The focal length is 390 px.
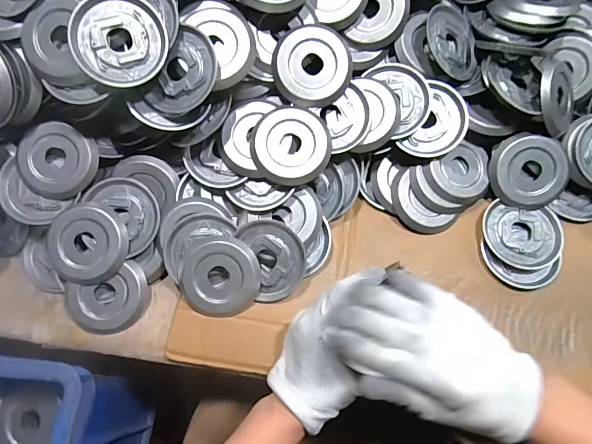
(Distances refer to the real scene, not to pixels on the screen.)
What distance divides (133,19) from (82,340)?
1.083 ft

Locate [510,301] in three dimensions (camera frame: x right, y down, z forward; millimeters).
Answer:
(231, 85, 418)

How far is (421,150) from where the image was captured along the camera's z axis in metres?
0.43

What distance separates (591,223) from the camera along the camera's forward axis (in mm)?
450

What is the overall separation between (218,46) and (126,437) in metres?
0.50

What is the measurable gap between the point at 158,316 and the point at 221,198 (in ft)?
0.48

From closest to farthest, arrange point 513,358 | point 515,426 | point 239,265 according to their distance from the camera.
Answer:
point 515,426
point 513,358
point 239,265

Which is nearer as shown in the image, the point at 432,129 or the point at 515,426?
the point at 515,426

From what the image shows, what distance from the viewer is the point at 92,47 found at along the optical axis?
14.38 inches

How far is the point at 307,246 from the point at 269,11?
0.26 metres

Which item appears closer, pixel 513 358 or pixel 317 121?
pixel 513 358

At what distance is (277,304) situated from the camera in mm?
418

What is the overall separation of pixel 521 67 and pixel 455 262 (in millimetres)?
235

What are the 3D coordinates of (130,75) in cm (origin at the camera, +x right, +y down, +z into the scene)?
(-16.0, -14.2, 37.5)

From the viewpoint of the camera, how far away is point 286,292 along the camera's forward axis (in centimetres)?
41.2

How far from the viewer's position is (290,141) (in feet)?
1.36

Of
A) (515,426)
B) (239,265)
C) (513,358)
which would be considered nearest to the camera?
(515,426)

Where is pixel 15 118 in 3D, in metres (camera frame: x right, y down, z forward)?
(-0.293, -0.108, 0.406)

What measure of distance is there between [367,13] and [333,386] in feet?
1.30

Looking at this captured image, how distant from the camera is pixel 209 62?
385 millimetres

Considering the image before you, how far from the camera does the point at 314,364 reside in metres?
0.34

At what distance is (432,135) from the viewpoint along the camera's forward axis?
43.1cm
